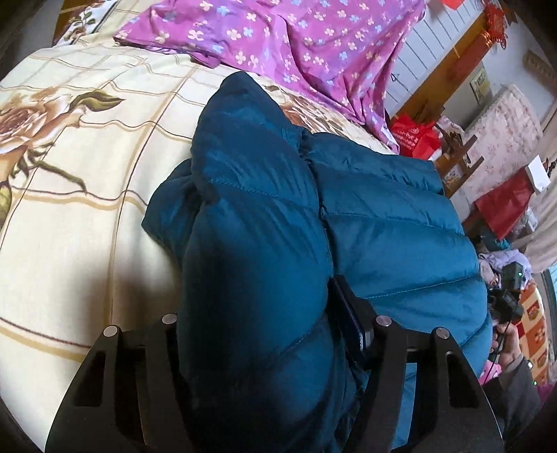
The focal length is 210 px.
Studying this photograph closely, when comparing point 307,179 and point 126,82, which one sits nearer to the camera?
point 307,179

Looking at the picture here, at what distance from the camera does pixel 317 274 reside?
10.0cm

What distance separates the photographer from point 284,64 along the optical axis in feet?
2.157

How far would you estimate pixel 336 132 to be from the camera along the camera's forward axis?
0.468 meters

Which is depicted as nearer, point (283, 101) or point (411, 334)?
point (411, 334)

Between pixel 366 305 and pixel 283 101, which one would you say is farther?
pixel 283 101

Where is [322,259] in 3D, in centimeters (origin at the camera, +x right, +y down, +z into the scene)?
(2.4, 1.6, 11.0)

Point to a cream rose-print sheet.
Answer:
(70, 174)

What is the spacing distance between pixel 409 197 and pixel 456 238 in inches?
3.01

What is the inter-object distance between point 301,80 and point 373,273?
88.9cm

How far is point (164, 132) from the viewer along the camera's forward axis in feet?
0.572

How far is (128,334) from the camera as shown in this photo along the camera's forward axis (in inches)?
2.51

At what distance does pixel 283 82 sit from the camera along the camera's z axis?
0.652m

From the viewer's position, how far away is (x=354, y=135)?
1.847ft

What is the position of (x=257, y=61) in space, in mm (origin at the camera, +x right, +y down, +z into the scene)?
(-57, -508, 507)

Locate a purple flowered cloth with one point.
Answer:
(296,38)

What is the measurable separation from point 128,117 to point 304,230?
0.211 meters

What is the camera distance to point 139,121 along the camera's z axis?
0.166 meters

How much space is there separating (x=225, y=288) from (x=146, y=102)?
0.814 feet
